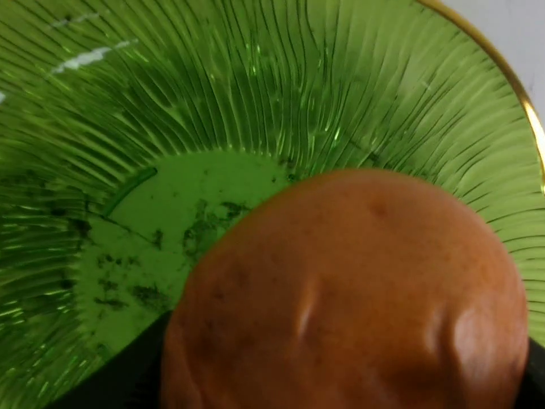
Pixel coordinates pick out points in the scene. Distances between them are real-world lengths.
As the crow flies, point (x=459, y=45) to point (x=45, y=136) is 139 millimeters.
The distance between the lens and point (x=332, y=245) is 79 millimeters.
Relative to the camera, point (x=536, y=37) sits at a depth of 201 millimeters.
In camera coordinates, point (x=45, y=136) has a depth of 181 millimeters.
